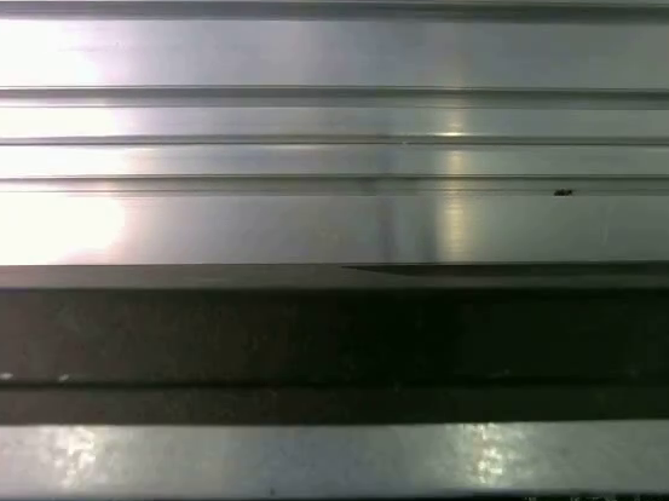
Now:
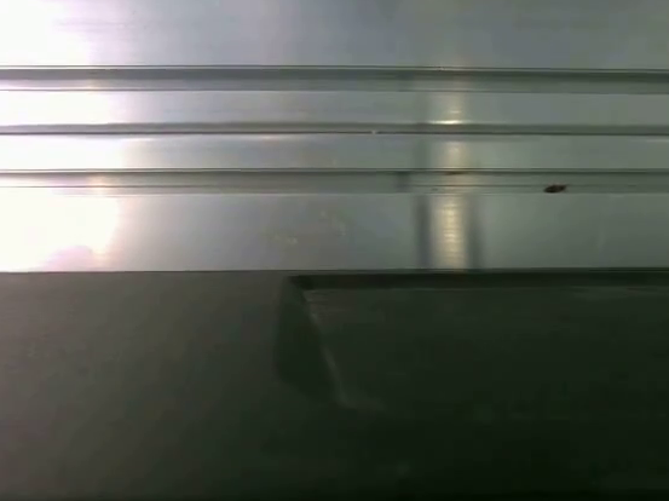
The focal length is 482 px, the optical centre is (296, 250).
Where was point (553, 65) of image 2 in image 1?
[559, 86]
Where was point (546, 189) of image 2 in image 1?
[553, 193]
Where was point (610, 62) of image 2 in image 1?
[608, 82]
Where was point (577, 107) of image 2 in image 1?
[581, 121]
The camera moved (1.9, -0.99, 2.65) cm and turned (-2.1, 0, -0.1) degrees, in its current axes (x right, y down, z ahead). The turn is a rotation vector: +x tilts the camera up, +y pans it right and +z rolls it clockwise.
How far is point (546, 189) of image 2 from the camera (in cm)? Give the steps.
Same point in image 1: (553, 193)
Lens distortion: small
Corrected for the turn = (553, 193) rotated by (2.1, 0, 0.1) degrees = (554, 175)
Parallax in y = 175 - 189 = -14 px
Pixels from centre = 175 - 250 = -75 px
Depth = (focal length × move down - pixels from centre × move ahead) / parallax = (482 × (-0.99) - (-75) × 2.65) / (-14) = (-477.18 - (-198.75)) / (-14) = -278.43 / (-14) = 19.9 cm
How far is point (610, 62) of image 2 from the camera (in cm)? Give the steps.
Same point in image 1: (608, 82)
Lens distortion: small
Corrected for the turn = (608, 82) rotated by (2.1, 0, 0.1) degrees = (613, 62)
Parallax in x = 613 - 610 = 3 px, too small to triangulate
Estimated depth ≈ 19.1 cm
